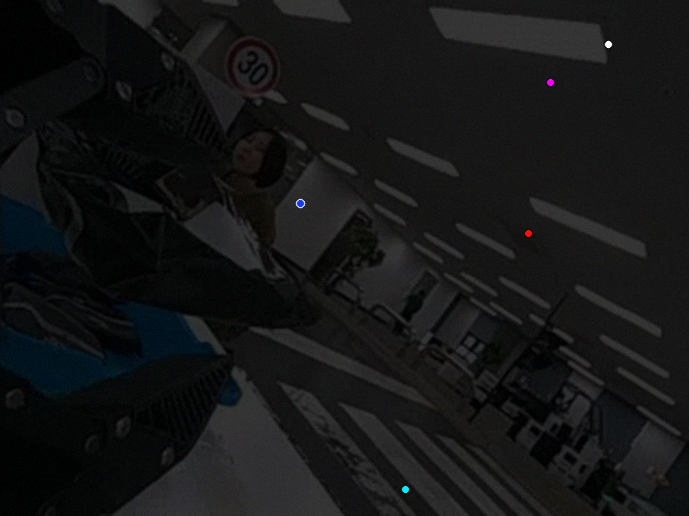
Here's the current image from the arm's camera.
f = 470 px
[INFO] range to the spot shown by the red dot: 566 centimetres.
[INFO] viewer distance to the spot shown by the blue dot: 787 centimetres.
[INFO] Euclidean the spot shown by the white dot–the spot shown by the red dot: 360 centimetres.
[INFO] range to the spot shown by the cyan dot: 305 centimetres.
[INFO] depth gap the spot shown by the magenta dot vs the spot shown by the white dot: 61 centimetres.
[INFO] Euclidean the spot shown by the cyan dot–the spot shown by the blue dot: 552 centimetres.
